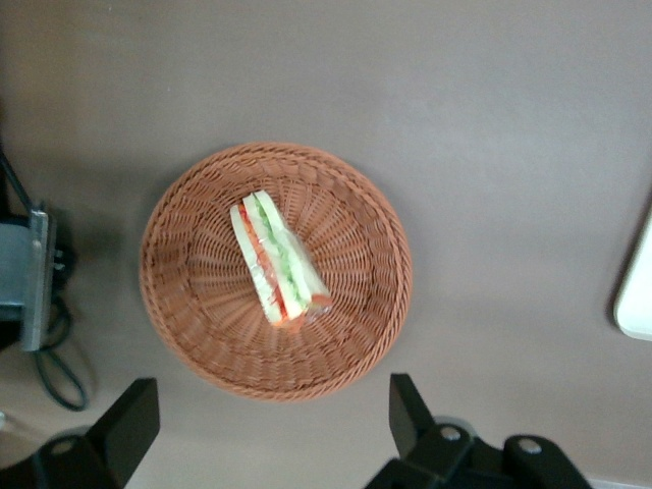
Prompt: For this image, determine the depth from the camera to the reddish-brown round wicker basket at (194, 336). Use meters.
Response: 0.466 m

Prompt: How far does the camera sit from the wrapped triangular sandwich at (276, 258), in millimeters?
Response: 378 mm

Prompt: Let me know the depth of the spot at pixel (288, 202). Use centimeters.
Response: 44.1 cm

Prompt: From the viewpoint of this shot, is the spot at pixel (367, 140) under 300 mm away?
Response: no

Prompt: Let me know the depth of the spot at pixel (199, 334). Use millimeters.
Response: 471 mm

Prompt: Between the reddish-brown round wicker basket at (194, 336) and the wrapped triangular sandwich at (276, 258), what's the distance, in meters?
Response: 0.170 m

